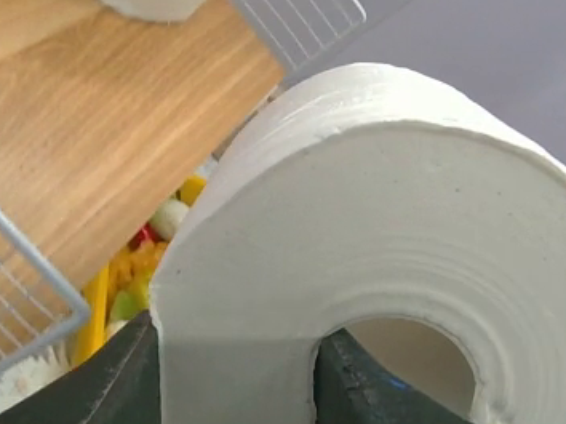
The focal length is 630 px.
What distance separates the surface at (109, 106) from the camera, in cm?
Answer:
30.7 cm
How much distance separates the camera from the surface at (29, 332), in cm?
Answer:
22.3 cm
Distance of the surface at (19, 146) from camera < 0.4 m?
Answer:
yes
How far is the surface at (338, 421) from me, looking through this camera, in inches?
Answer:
3.9 in
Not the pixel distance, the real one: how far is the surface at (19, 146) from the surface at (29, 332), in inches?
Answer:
3.2 in
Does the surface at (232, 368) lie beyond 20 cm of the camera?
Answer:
no
